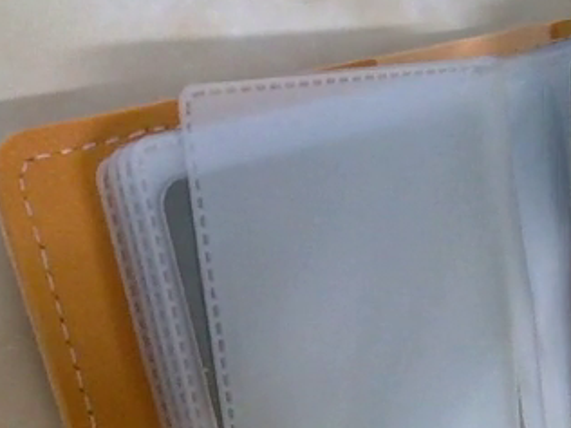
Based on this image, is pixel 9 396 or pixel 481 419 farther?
pixel 481 419

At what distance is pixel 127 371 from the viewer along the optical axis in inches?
3.03

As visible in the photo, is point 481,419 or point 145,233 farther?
point 481,419

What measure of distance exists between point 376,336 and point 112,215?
38 mm

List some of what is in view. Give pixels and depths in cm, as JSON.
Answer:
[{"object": "orange cover", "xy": [55, 302], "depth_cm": 7.7}]

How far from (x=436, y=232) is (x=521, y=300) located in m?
0.022

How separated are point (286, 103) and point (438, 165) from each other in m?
0.025

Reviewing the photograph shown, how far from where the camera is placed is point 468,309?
0.102m

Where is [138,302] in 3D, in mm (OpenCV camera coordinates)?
(-16, 10, 76)

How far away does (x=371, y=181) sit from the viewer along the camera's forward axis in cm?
9.2

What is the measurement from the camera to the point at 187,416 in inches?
3.01

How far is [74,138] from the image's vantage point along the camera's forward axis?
7.9 centimetres

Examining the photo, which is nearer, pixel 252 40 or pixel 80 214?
pixel 80 214

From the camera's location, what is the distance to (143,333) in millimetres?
76

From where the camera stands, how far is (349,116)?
9.0 cm

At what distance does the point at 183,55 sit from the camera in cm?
9.4

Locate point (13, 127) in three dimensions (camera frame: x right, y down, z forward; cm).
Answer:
(-3.1, -1.0, 8.1)
